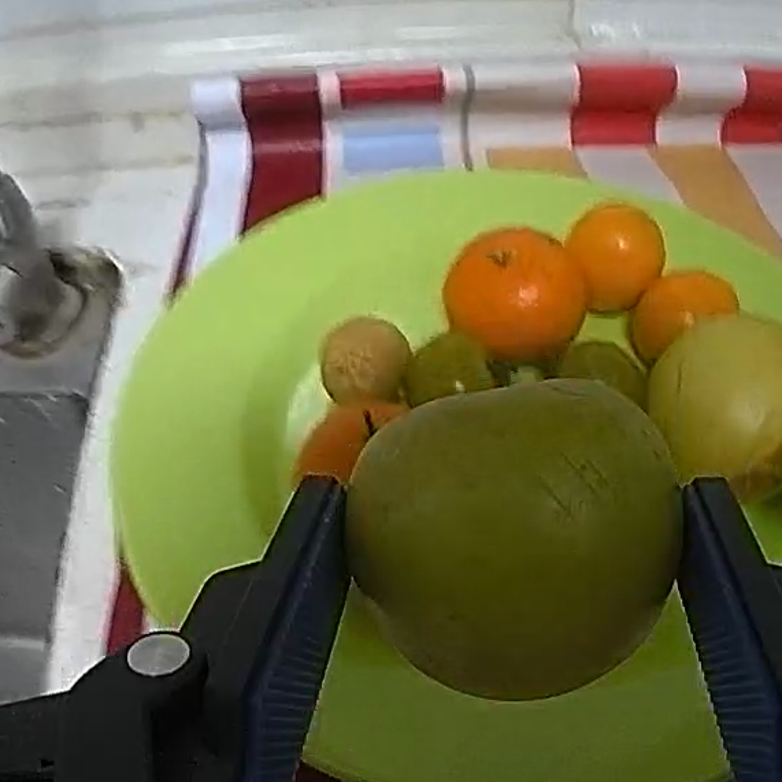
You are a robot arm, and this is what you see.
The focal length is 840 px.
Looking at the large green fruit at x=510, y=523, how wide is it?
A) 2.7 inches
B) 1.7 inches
B
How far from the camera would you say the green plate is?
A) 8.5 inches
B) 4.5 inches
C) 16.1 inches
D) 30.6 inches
A
